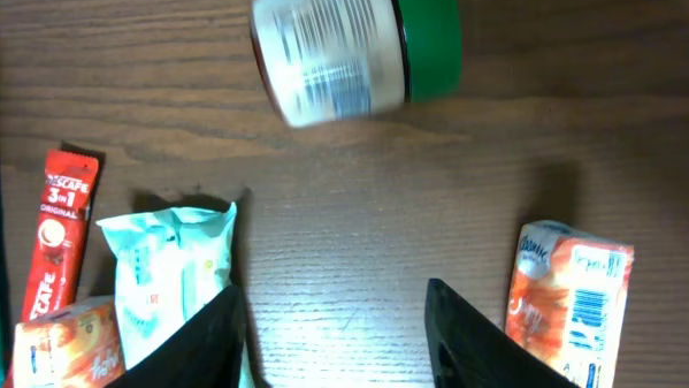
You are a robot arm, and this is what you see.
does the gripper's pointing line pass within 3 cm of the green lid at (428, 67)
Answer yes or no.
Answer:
no
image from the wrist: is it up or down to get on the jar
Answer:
up
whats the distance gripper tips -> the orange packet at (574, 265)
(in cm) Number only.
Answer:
11.6
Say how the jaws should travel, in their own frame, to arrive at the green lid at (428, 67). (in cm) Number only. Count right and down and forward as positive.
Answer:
[4.2, -4.9, 9.1]
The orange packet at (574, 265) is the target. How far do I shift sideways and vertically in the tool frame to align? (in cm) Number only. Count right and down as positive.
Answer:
[10.1, 2.3]
